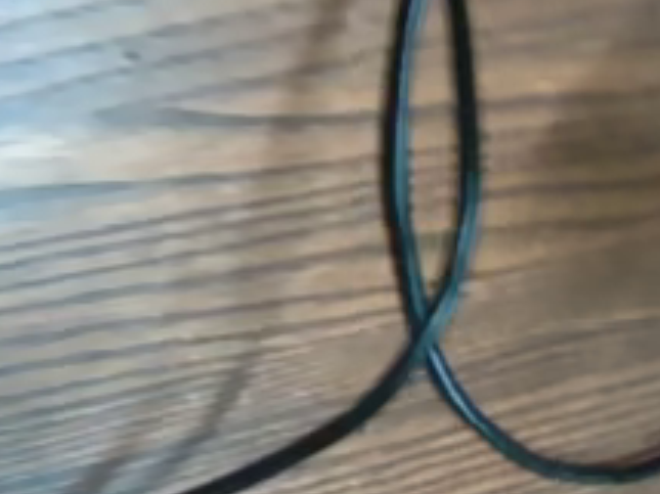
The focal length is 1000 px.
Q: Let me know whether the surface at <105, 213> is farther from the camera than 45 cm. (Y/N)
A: N.
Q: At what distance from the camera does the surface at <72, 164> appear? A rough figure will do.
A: ~20 cm.
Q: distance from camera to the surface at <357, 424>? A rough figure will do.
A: ~24 cm.
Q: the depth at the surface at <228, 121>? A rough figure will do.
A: ~22 cm.
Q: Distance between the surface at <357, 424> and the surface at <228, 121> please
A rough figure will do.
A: ~8 cm.
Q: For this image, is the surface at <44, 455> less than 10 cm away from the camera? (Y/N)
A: N.
